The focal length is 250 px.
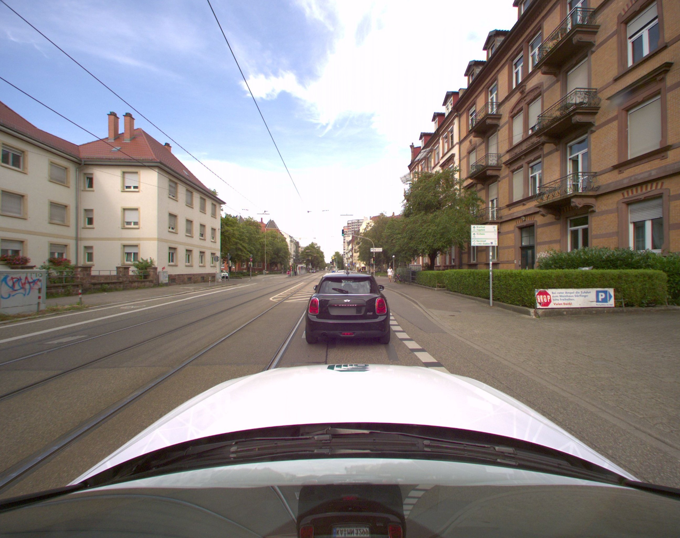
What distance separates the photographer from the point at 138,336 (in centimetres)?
582

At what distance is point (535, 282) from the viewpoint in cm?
750

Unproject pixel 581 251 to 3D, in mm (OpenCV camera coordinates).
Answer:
(9941, -668, 10695)

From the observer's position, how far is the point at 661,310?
7.52 m

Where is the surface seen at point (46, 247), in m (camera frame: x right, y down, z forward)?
(-21.38, -1.44, 18.26)

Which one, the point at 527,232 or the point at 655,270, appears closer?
the point at 655,270

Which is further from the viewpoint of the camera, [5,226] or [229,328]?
[5,226]

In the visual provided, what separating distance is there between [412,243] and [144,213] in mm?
21689

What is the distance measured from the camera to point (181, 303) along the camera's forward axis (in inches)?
462

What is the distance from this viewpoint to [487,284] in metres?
9.78

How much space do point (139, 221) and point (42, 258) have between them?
6.19 meters

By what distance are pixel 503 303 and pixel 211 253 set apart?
3108 cm

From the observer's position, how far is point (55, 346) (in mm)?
5086

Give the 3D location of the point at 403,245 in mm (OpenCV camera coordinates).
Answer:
(4633, -1680, 19980)

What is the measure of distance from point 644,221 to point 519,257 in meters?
6.33

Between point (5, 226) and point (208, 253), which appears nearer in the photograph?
point (5, 226)

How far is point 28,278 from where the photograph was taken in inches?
351

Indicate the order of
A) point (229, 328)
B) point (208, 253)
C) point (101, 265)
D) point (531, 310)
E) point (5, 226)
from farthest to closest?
point (208, 253) > point (101, 265) > point (5, 226) > point (531, 310) > point (229, 328)

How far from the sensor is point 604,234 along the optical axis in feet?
35.8

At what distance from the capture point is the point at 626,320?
6.53 meters

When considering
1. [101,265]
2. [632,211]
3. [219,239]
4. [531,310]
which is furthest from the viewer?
[219,239]

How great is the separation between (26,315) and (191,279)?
18390mm

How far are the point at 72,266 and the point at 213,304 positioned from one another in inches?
529
